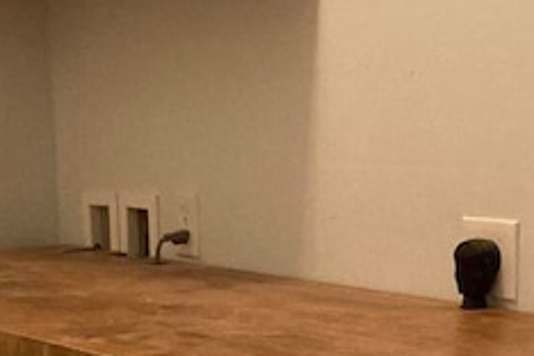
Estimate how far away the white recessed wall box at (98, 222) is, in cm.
295.9
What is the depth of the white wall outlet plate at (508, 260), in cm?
213.9
